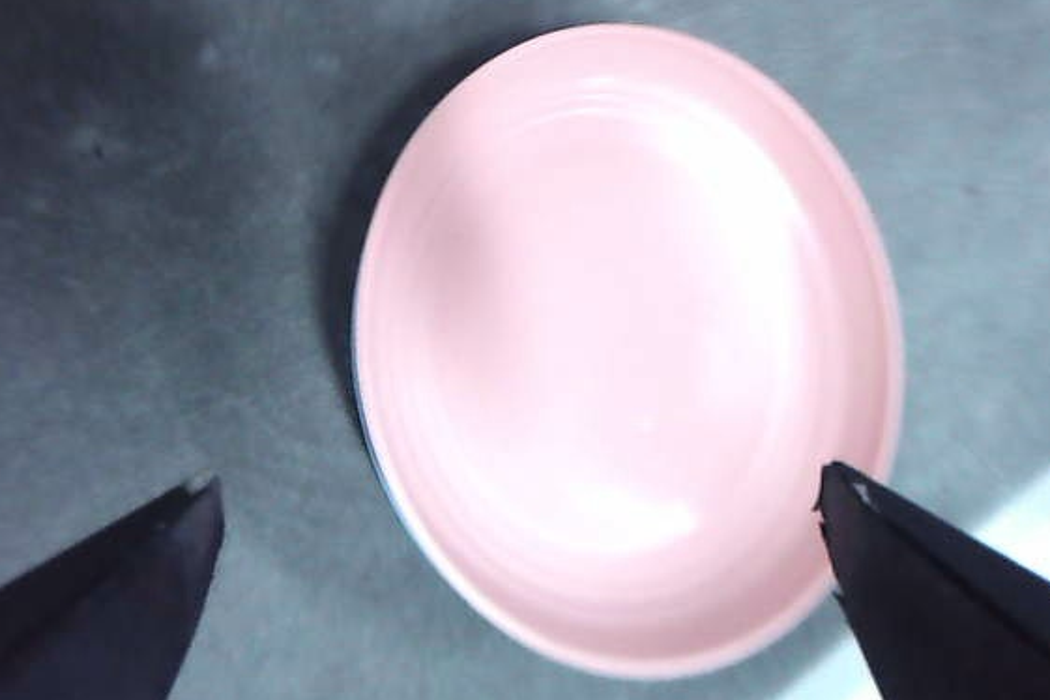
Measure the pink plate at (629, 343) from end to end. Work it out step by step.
Actual span ≈ 19.7 cm
Edges: (627, 25), (627, 676)
Span in the image = 676 - 25 = 651 px
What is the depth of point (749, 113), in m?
0.301
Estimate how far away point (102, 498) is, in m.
0.229
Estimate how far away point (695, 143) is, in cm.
30.4
